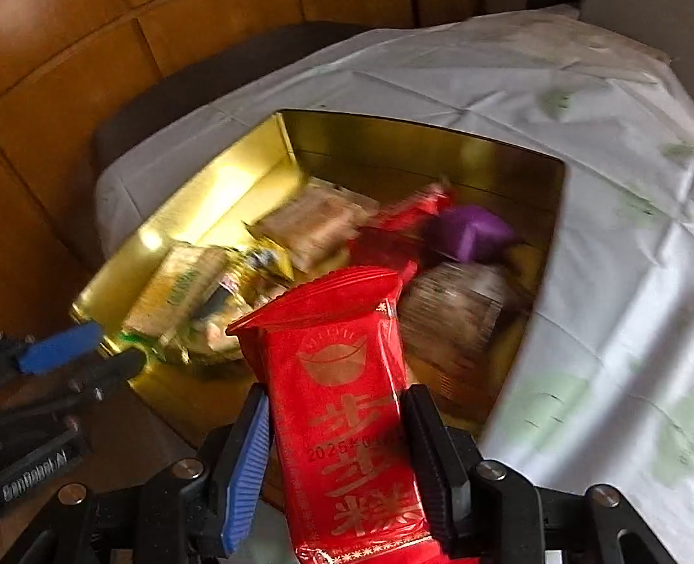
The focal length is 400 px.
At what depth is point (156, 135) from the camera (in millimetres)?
493

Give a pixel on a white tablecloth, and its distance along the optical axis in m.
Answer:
[671,289], 0.221 m

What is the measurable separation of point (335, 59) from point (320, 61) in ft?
0.081

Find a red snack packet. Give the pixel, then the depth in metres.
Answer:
[347,418], 0.107 metres

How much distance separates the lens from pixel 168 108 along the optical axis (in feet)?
1.848

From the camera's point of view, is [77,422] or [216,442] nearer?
[216,442]

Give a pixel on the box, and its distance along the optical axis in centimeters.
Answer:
(218, 185), 33.6 centimeters

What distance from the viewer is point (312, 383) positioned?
11.0cm

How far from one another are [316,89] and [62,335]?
16.77 inches

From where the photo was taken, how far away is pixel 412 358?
0.212 m

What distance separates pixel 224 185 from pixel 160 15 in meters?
0.610

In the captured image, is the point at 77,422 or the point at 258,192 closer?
the point at 77,422

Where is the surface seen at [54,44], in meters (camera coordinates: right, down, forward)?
(-0.564, -0.467, 0.508)

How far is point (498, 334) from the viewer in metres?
0.203

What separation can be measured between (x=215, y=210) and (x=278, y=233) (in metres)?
0.096

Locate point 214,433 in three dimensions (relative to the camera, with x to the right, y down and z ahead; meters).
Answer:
(-0.033, 0.037, 0.089)

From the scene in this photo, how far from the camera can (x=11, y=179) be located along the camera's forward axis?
23.30 inches

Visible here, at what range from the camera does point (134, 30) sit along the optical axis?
1.986 ft

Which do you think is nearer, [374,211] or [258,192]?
[374,211]

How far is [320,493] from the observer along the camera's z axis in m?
0.099
